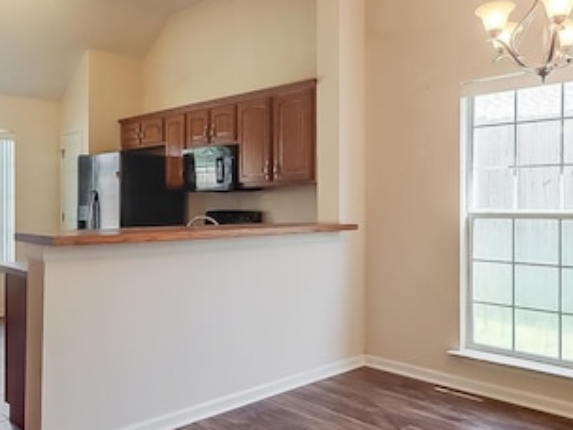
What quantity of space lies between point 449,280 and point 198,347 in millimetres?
1815

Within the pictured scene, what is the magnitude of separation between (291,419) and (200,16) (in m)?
4.34

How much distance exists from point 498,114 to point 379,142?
0.89 metres

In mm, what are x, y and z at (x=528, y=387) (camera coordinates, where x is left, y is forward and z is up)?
(-1541, 3411, -1099)

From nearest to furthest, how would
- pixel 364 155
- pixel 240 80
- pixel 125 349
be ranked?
pixel 125 349 < pixel 364 155 < pixel 240 80

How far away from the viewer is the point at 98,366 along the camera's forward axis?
8.90ft

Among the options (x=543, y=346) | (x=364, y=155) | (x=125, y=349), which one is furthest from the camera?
(x=364, y=155)

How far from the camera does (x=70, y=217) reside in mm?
6449

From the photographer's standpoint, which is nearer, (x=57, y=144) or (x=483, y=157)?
(x=483, y=157)

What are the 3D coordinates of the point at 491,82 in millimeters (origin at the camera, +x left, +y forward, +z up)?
(-1342, 3506, 875)

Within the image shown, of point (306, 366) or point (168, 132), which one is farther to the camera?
point (168, 132)

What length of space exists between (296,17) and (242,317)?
282 cm

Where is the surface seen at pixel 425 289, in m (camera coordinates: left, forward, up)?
(-1.01, 3.91, -0.55)

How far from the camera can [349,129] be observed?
4141mm

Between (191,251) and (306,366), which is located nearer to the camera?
(191,251)

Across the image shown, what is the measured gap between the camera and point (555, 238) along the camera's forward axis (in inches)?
134

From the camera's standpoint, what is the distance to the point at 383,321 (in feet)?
13.7

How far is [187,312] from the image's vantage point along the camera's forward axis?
3092 mm

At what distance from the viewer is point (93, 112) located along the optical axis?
6.07 metres

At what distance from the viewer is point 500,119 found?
11.9ft

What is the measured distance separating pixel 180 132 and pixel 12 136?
7.51 ft

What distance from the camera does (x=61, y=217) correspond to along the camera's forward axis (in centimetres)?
663

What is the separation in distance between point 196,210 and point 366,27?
262 cm
